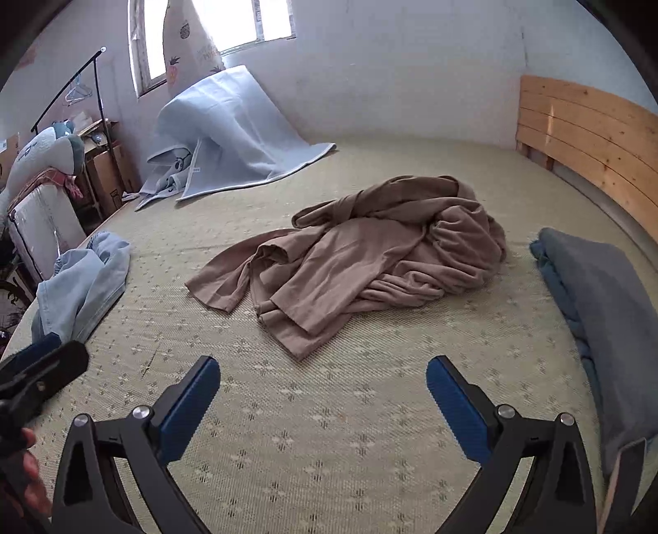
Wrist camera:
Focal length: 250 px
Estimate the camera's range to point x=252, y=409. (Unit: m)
It's roughly 0.197 m from the lens.

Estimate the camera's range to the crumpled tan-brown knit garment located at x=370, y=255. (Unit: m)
It's roughly 0.299 m from the lens.

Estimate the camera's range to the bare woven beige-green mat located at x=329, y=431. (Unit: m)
It's roughly 0.177 m from the lens.

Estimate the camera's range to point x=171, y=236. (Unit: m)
It's roughly 0.475 m from the lens.

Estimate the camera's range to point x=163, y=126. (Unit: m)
It's roughly 0.729 m from the lens.

